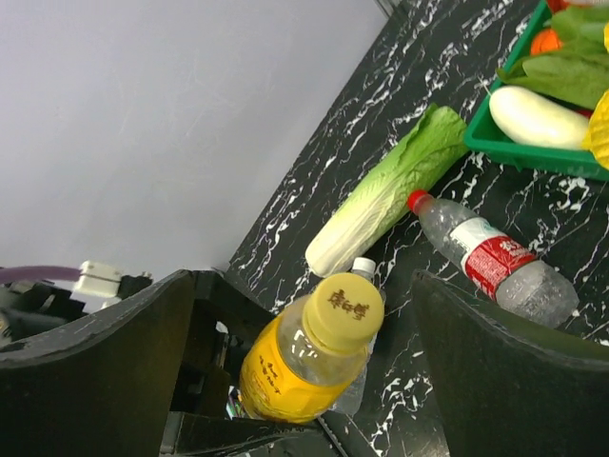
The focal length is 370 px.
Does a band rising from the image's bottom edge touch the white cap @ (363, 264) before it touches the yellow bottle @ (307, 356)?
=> no
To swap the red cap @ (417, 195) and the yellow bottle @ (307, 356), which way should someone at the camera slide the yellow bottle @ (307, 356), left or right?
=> right
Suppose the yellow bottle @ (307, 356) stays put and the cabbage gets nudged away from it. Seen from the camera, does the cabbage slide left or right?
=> right
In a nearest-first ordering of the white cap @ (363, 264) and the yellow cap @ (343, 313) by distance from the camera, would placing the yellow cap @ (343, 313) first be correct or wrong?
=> correct
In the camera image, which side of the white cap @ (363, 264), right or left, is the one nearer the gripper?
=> left
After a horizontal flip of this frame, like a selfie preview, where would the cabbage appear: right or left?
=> left
